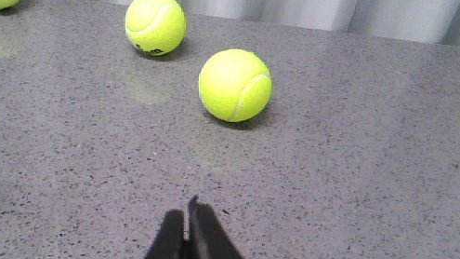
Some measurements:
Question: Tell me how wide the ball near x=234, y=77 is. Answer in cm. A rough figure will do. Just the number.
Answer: 6

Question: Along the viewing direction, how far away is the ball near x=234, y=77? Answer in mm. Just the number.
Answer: 392

